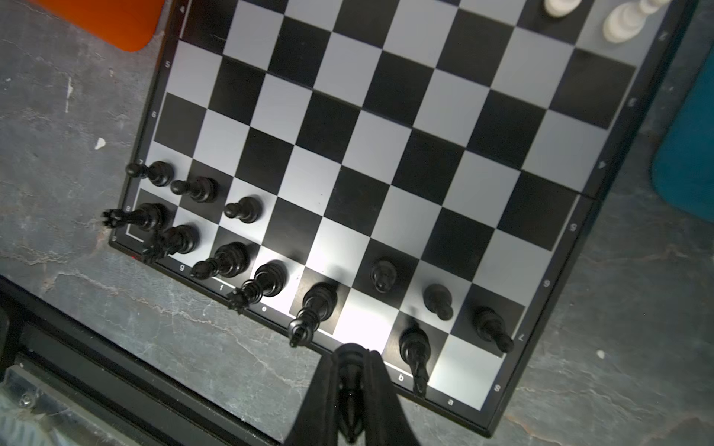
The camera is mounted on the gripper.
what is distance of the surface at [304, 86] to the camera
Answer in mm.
150 mm.
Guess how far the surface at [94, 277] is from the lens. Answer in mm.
200 mm.
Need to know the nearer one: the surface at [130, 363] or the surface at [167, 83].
The surface at [167, 83].
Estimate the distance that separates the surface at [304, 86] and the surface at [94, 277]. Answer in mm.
219 mm.
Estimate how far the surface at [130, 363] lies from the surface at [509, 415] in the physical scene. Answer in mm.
279 mm.
